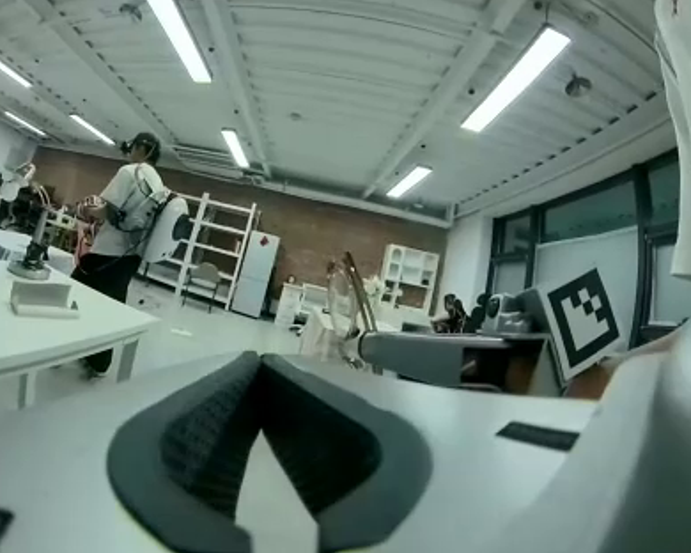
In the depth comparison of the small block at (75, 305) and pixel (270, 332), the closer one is the small block at (75, 305).
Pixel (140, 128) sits 3.32 meters from the camera.
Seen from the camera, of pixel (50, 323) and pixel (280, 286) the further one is pixel (280, 286).
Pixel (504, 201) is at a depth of 4.03 meters.
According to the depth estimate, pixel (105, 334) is 0.47 meters from the camera.
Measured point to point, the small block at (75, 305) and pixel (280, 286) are 4.40 meters apart.
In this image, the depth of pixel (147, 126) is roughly 3.01 meters.
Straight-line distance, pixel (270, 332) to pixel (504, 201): 4.06 meters.
